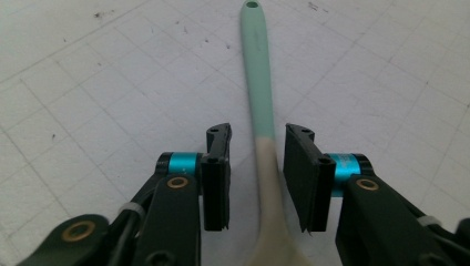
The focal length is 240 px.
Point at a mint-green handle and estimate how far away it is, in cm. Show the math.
Pixel: (256, 69)
Edges: (246, 70), (270, 69)
Size in the image = √((270 − 246)² + (70 − 69)²) = 24 px
Real size ≈ 1.3 cm
Depth = focal length × real size ÷ size in the image = 240 × 1.3 ÷ 24 = 13.0 cm
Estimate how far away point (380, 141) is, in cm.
11.9
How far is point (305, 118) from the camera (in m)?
0.124
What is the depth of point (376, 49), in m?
0.150
